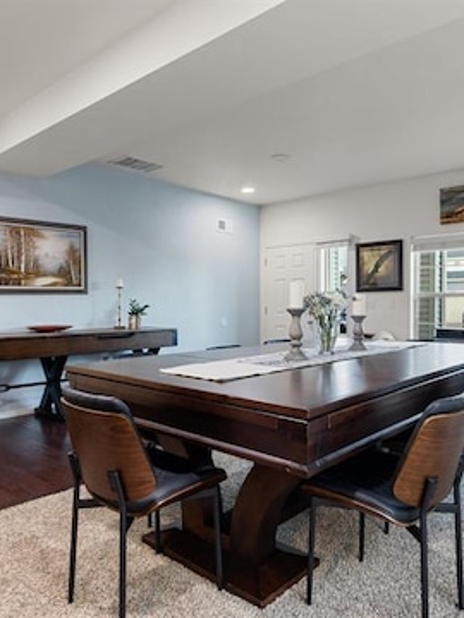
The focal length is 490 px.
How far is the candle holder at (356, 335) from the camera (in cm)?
311.3
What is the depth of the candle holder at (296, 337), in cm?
258.9
